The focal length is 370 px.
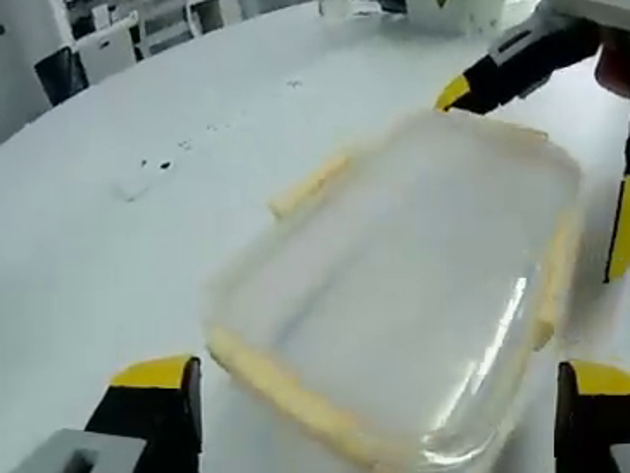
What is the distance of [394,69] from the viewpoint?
45.3 centimetres

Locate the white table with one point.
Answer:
[44,285]

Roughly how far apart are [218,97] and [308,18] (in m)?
0.520

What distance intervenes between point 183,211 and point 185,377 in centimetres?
21.4

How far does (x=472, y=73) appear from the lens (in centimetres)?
20.3

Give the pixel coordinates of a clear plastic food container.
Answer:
(397, 285)

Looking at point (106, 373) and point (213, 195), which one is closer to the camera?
point (106, 373)

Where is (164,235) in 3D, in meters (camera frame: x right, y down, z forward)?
(-0.119, 0.002, 0.272)

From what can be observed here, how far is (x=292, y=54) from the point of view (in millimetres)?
572

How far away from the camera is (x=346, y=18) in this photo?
771mm

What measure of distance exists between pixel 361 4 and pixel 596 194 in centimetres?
95.3

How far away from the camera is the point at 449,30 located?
0.574 meters

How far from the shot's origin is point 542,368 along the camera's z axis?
0.149m

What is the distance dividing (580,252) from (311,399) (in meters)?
0.201

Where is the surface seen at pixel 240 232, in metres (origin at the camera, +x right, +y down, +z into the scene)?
(-0.054, -0.002, 0.261)

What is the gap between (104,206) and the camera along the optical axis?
0.318 metres

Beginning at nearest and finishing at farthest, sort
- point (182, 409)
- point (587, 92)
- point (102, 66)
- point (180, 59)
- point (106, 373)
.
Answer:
point (182, 409), point (106, 373), point (587, 92), point (180, 59), point (102, 66)

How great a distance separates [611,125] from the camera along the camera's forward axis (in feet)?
0.962

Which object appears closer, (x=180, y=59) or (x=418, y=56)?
(x=418, y=56)
